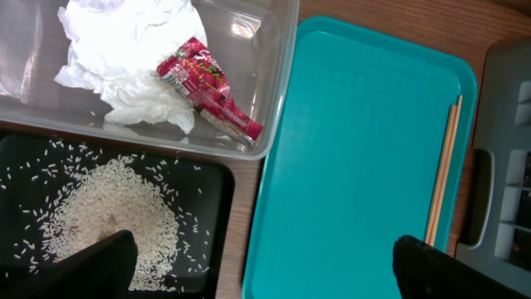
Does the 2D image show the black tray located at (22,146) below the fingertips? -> no
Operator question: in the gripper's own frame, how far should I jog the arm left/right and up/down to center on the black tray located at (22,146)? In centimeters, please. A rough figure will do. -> left by 27 centimeters, down by 5 centimeters
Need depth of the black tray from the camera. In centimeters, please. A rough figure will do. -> 30 centimeters
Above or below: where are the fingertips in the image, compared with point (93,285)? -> above
